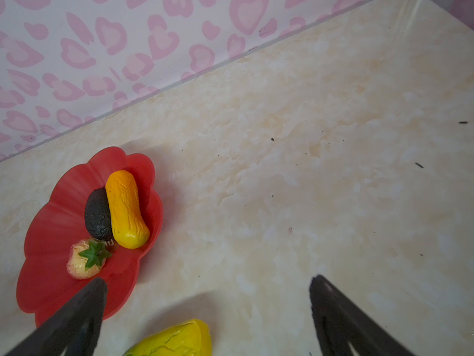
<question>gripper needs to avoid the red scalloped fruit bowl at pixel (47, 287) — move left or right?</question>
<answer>right</answer>
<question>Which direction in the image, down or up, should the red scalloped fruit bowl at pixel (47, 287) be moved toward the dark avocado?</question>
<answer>up</answer>
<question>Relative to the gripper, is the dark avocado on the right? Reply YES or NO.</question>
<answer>NO</answer>
